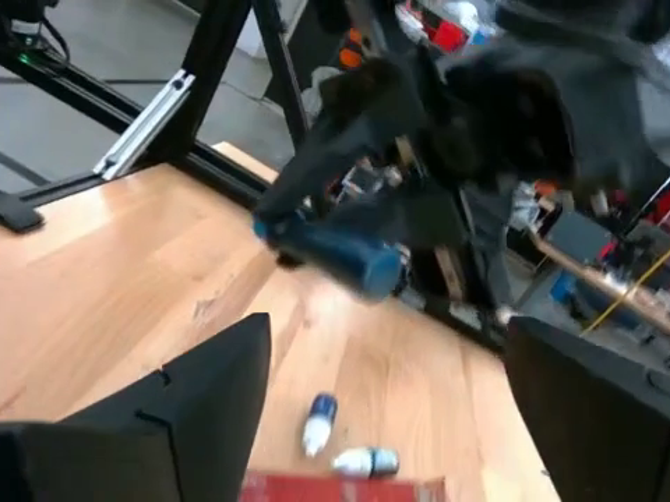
Q: Find the depth of the point at (256, 240).
A: 49.8 cm
B: 26.2 cm
C: 13.8 cm
A: A: 49.8 cm
Q: Can you tell how far the point at (582, 74) is from the camera?
A: 15.9 cm
B: 7.8 cm
A: A: 15.9 cm
Q: I wonder if the point at (291, 186) is further away from the camera than the point at (482, 49).
A: No
B: Yes
A: A: No
Q: Okay, the point at (432, 451) versus the point at (571, 377): which one's closer to the camera?
A: the point at (432, 451)
B: the point at (571, 377)
A: B: the point at (571, 377)
Q: What's the camera depth reading for the point at (116, 243)?
A: 127.0 cm
B: 37.1 cm
C: 68.7 cm
A: B: 37.1 cm
Q: What distance separates the point at (256, 240) from the point at (291, 186)?
A: 55.2 cm
B: 153.4 cm
C: 33.1 cm
D: 92.0 cm
A: C: 33.1 cm
Q: Measure how far the point at (482, 49) and the point at (432, 451) are from each other.
A: 6.4 cm
B: 17.7 cm
C: 29.4 cm
D: 10.6 cm
A: C: 29.4 cm
